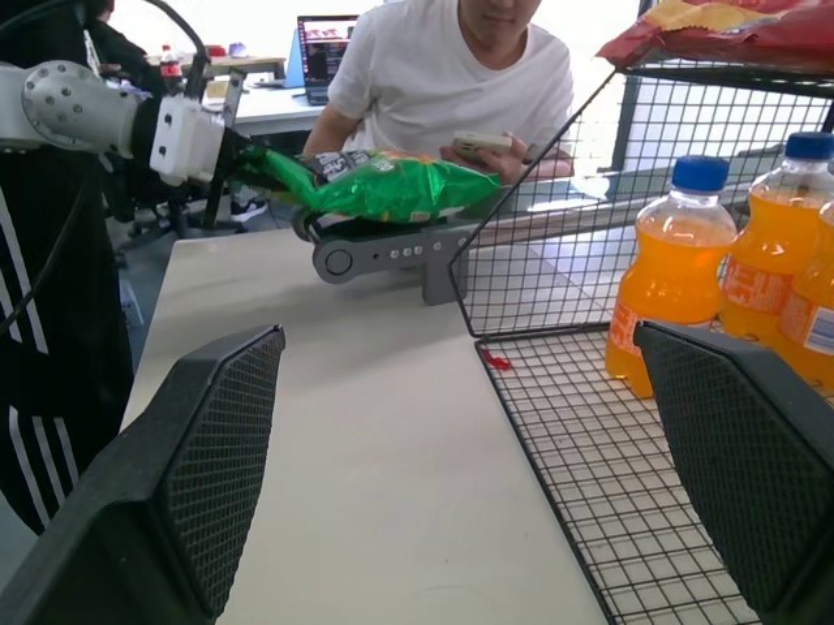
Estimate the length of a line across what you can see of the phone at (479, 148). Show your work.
Actual size: about 8.7 cm
Edge pixels: (452, 145), (508, 152)
Size in pixels = sqrt((508 - 452)^2 + (152 - 145)^2) = 56 px
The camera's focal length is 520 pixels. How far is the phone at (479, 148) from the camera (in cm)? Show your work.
Depth = focal length * actual size / size in pixels = 520 * 8.7 / 56 = 80.8 cm
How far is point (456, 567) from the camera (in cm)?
23.9
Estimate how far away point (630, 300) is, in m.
0.333
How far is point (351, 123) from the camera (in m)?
0.921
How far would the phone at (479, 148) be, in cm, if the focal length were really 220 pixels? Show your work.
Depth = focal length * actual size / size in pixels = 220 * 8.7 / 56 = 34.2 cm
